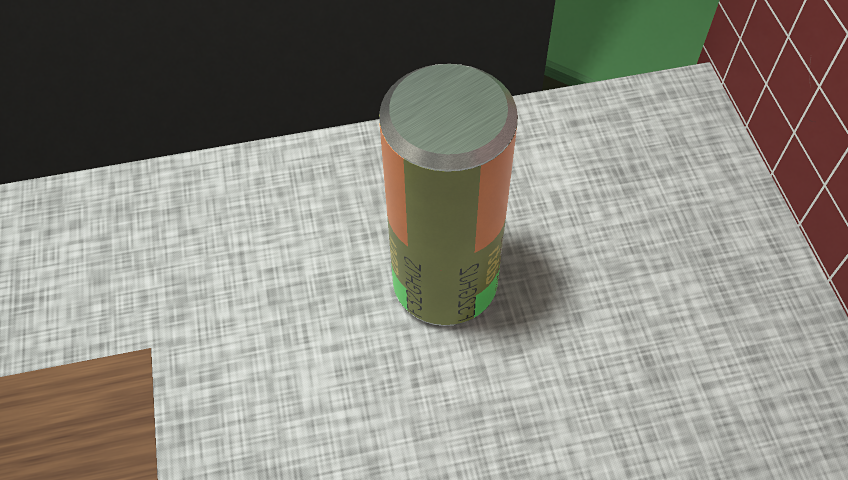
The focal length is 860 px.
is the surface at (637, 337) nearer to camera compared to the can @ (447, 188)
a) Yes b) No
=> b
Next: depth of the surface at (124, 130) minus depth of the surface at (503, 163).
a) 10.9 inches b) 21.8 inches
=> b
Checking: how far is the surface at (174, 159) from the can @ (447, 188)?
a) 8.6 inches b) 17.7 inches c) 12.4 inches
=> a
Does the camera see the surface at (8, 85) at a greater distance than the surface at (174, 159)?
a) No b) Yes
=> b
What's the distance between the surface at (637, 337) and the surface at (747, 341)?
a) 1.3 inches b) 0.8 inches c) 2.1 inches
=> c
